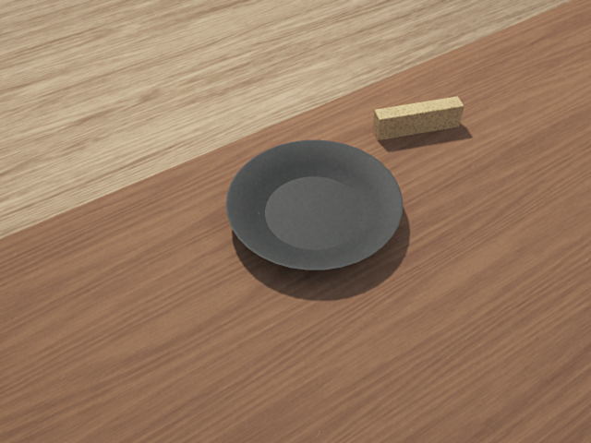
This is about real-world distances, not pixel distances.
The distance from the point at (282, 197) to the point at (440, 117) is 23 centimetres.
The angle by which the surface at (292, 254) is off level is 28°.
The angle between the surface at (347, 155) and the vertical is 58°.
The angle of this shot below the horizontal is 49°.
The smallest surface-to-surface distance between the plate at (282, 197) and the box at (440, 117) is 5 centimetres.
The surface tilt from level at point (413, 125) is 90°.
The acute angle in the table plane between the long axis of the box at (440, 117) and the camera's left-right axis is 13°.
